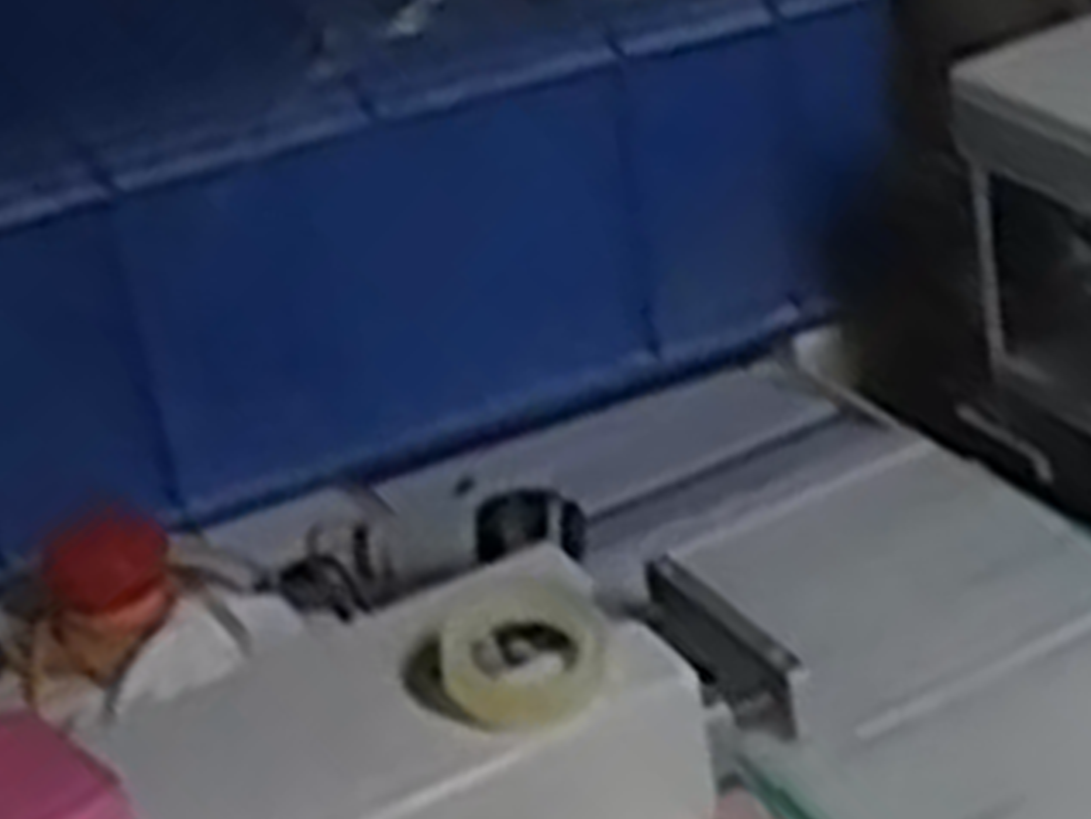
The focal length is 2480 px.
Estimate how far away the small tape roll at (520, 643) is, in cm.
53.9
